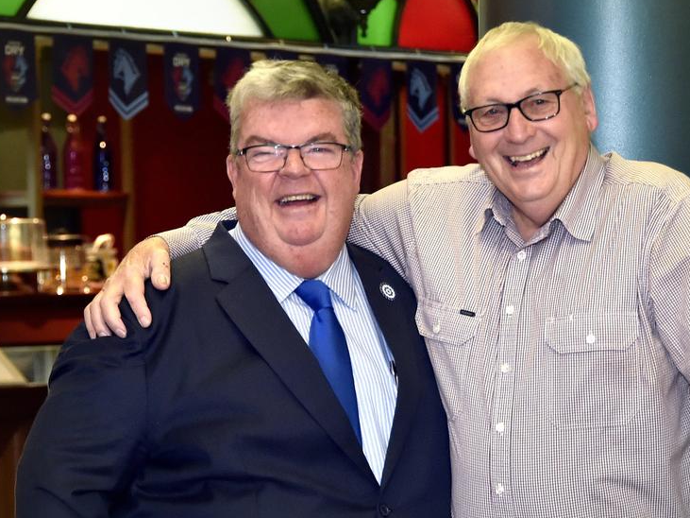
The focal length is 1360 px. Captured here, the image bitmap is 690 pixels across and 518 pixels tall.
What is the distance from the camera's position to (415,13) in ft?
26.9

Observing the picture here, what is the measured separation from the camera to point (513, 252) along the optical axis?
228cm

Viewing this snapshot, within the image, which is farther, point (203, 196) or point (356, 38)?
point (203, 196)

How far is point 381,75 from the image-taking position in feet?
23.2

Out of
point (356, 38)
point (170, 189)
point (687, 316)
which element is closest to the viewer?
point (687, 316)

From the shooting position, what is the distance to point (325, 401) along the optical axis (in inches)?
83.3

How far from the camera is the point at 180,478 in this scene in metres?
2.10

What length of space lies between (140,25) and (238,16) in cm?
68

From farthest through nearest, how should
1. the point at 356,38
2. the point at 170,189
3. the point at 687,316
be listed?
the point at 170,189 > the point at 356,38 > the point at 687,316

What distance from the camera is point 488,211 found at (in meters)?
2.34

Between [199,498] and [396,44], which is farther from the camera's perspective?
[396,44]

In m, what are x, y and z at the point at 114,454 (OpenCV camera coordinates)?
(-0.35, 0.30, 2.07)

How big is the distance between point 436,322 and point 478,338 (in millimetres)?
96

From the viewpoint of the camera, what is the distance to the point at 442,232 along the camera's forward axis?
2390 millimetres

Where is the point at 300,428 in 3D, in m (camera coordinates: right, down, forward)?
(-0.07, 0.26, 2.10)

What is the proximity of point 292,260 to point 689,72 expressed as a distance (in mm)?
941

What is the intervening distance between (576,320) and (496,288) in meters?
0.17

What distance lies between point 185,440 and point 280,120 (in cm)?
53

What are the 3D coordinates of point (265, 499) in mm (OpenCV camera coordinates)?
(-120, 365, 2072)

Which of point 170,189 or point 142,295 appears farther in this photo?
point 170,189

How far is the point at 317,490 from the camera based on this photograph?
2.09 m

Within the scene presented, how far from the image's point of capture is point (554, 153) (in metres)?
2.22

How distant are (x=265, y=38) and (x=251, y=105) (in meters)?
4.90
